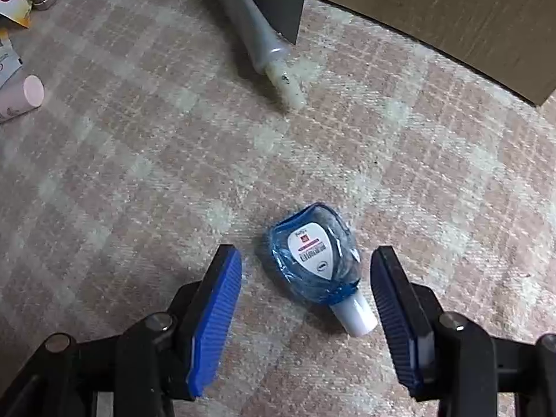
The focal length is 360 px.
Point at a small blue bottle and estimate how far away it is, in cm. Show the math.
Location: (315, 251)
Opposite edges: (294, 293), (359, 258)
Size in the image = √((359 - 294)² + (293 - 258)²) = 74 px
True size ≈ 2.9 cm
Depth = focal length × true size / size in the image = 360 × 2.9 / 74 = 14.1 cm
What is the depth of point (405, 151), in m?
0.163
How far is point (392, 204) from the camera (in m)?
0.156
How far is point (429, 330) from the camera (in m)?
0.074
